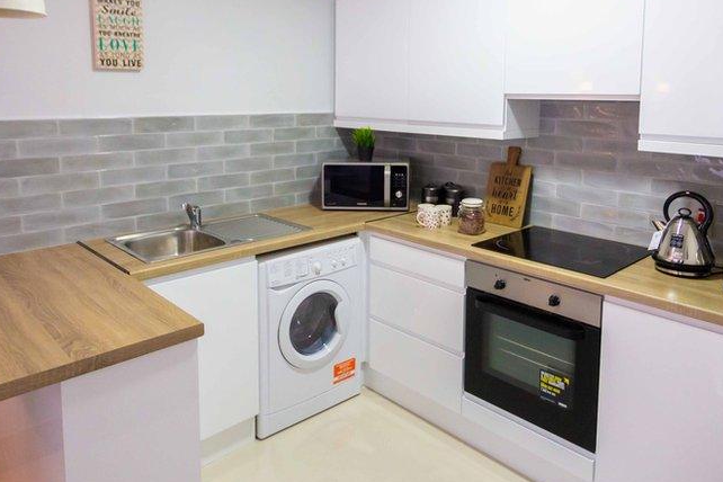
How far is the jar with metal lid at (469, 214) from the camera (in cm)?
274.8
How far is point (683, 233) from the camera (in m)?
2.162
